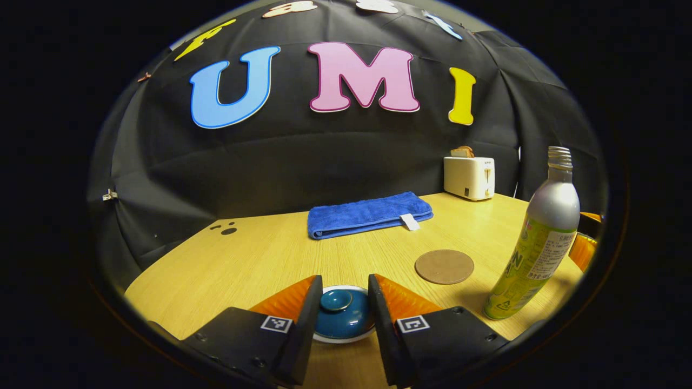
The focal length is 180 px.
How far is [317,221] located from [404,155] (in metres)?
0.40

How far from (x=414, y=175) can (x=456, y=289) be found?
0.54 meters

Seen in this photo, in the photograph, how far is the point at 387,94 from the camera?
1.471 feet

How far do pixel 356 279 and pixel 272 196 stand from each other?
43.9 cm

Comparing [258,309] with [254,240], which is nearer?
[258,309]

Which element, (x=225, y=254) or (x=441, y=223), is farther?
(x=441, y=223)

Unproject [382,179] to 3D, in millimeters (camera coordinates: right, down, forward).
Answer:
(132, -78, 603)

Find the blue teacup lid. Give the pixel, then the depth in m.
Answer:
[341, 313], 0.101 m

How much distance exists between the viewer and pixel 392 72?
0.40m

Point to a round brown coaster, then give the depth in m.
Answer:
(445, 266), 0.212 m

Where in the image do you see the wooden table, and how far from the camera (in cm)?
(259, 259), 29.8 cm

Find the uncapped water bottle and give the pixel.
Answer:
(536, 243)

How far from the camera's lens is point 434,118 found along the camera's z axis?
51.6cm

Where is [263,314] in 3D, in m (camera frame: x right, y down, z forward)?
(-0.045, 0.072, 0.066)

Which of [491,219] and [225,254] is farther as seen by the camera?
[491,219]

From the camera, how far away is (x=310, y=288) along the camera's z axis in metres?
0.11

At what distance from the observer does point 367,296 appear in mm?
124

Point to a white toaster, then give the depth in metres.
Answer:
(469, 176), 0.481 metres

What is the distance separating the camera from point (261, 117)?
416mm

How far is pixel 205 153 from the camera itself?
1.358 ft

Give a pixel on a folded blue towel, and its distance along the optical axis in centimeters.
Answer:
[368, 214], 45.2 centimeters

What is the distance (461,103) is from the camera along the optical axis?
48.1 centimetres

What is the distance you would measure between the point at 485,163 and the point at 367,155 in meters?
0.41
